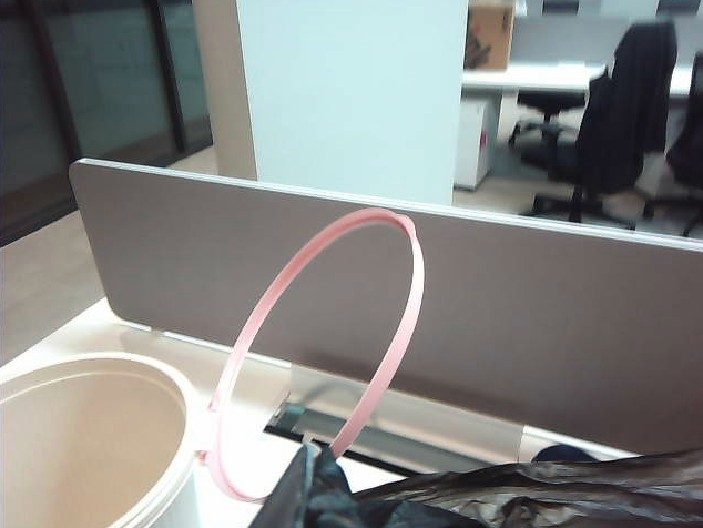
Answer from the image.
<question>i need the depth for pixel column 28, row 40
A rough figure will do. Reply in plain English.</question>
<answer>The camera is 2.9 metres from pixel column 28, row 40.</answer>
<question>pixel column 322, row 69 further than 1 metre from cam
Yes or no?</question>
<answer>Yes</answer>
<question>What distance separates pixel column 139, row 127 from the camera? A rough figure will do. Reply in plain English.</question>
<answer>3.7 metres.</answer>
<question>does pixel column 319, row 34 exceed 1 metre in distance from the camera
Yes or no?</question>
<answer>Yes</answer>
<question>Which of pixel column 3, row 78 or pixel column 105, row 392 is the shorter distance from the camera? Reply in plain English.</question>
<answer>Pixel column 105, row 392 is nearer.</answer>
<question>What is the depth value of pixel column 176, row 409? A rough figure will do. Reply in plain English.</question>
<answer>Estimated at 0.5 metres.</answer>
